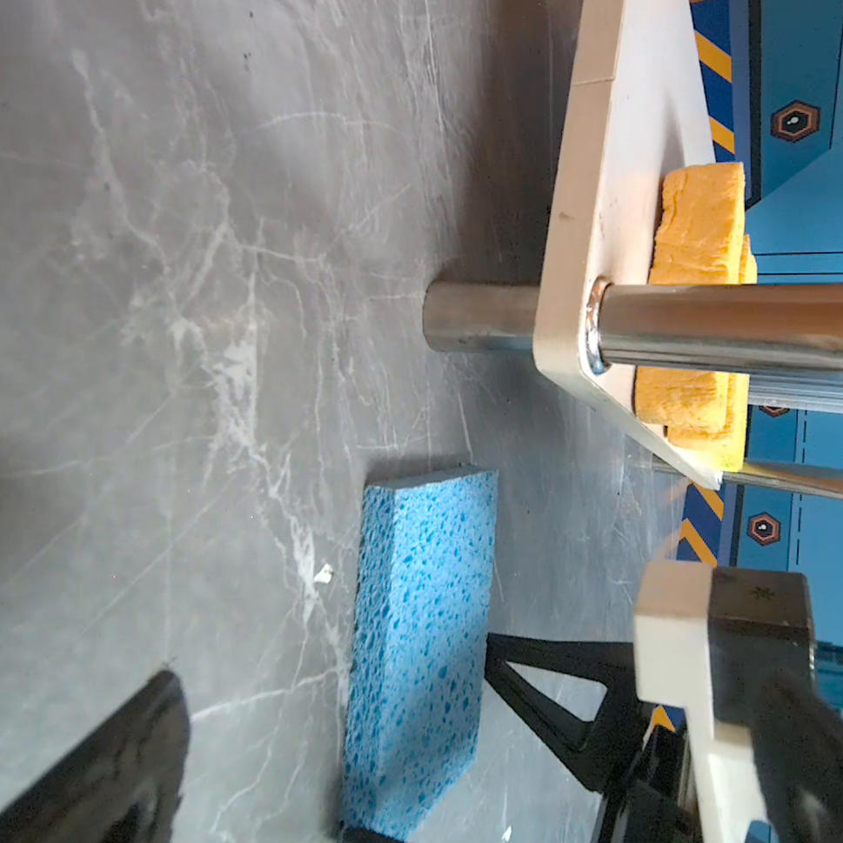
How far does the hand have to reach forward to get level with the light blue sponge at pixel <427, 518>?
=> 10.1cm
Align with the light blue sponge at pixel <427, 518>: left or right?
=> left
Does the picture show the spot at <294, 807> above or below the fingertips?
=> below
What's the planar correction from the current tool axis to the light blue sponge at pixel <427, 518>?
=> left: 1.4cm, then down: 4.7cm
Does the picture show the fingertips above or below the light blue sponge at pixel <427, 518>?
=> below
